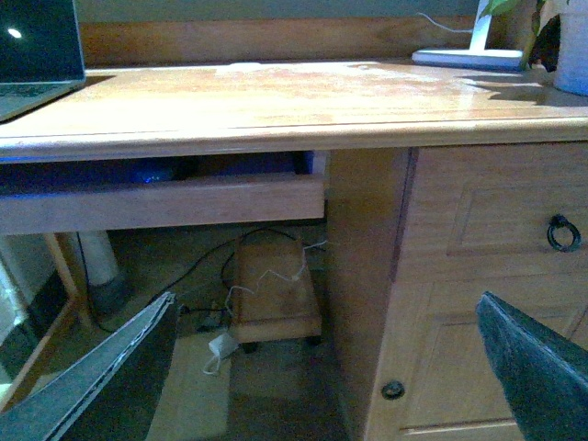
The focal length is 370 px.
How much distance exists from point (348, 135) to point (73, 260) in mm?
997

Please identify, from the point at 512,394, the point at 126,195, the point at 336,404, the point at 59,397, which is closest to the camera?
the point at 59,397

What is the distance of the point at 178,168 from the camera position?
14.90 inches

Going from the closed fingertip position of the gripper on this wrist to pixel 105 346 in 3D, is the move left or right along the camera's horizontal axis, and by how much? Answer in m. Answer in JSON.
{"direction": "left", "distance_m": 0.047}

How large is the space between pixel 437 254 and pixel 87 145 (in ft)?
1.354

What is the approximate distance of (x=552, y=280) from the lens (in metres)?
0.505

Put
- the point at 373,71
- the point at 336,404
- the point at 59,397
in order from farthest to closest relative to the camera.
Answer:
the point at 336,404
the point at 373,71
the point at 59,397

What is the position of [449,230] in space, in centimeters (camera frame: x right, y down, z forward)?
(19.1, 0.7, 44.8)

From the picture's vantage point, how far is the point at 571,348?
0.250ft

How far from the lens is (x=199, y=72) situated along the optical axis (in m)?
0.674

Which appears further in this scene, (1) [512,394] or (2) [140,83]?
(2) [140,83]

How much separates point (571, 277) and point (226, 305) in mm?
877

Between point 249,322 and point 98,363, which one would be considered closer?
point 98,363

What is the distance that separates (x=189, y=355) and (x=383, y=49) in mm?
950

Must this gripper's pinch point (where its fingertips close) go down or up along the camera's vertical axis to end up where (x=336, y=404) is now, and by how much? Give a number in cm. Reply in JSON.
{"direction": "down", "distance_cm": 41.9}

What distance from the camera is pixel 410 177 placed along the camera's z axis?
1.356 feet

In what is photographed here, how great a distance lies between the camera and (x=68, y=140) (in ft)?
1.114

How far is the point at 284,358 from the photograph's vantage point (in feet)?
3.319

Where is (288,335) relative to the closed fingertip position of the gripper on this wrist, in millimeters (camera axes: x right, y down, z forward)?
(-25, 283, 905)

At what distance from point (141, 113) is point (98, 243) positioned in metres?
0.794

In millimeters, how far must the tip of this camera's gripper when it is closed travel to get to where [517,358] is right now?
48

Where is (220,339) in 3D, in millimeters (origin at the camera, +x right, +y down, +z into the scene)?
(-214, 331, 1053)

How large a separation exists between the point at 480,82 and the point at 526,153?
21.8cm

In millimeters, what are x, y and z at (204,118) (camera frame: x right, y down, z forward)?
(-96, -114, 389)

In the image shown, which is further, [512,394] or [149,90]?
[149,90]

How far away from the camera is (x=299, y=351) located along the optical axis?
40.50 inches

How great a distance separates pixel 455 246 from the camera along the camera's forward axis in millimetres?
462
